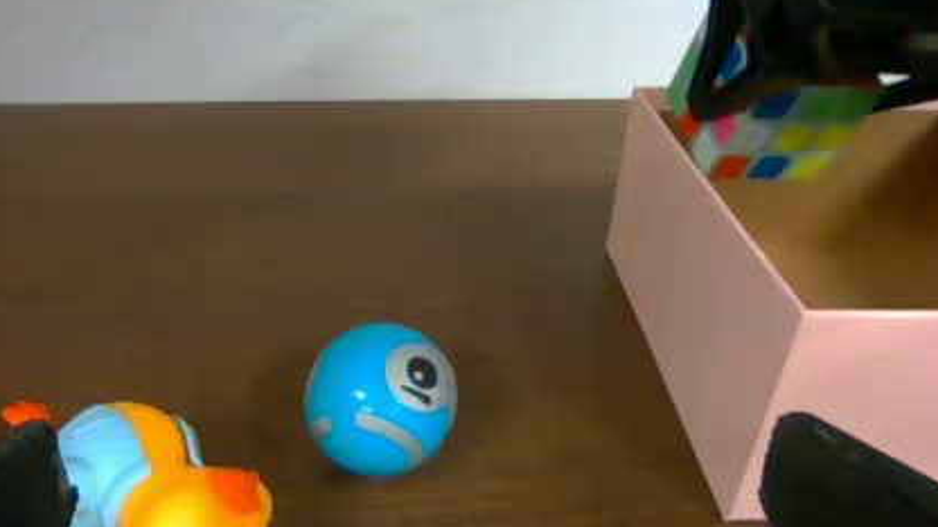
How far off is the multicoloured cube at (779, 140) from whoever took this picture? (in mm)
325 mm.
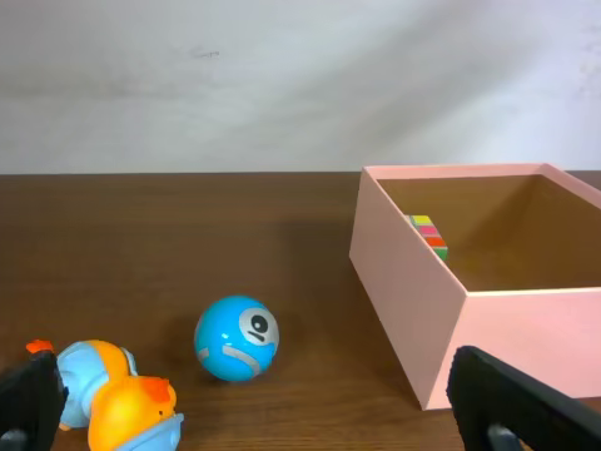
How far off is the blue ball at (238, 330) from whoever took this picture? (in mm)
261 mm.
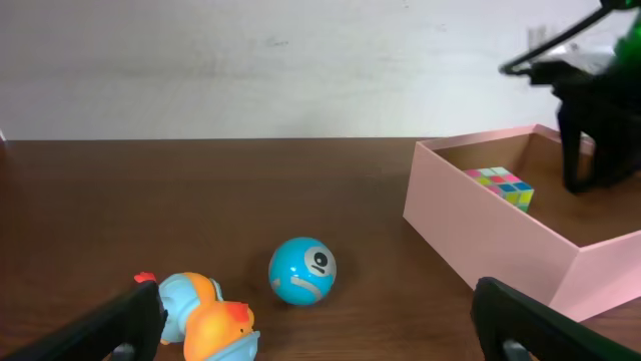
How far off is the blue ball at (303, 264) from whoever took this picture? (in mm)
261 mm.
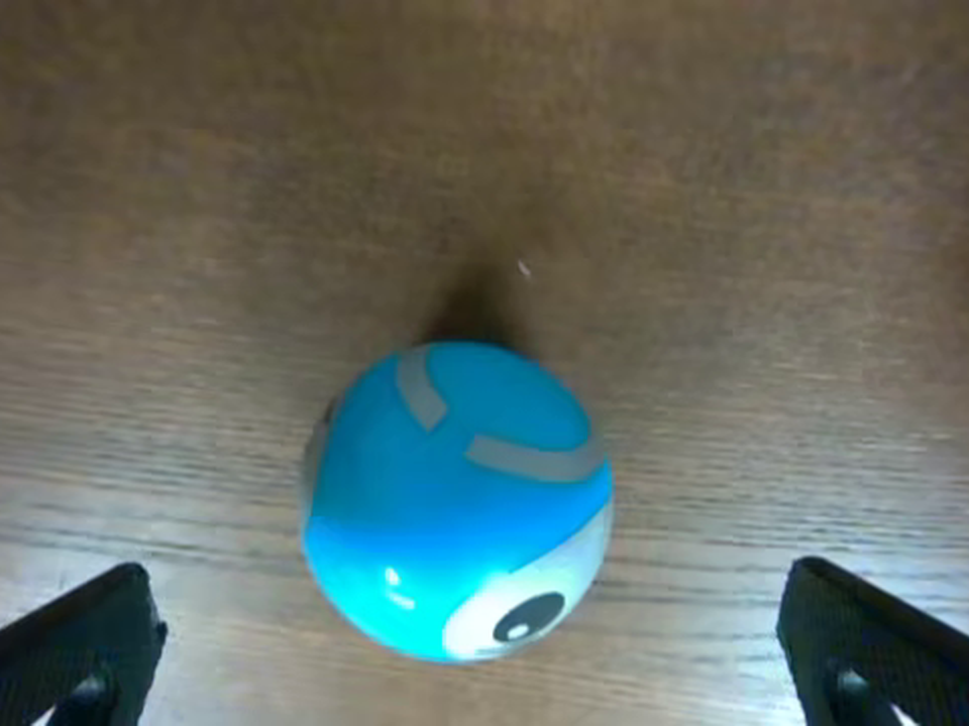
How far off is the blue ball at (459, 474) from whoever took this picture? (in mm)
105 mm.
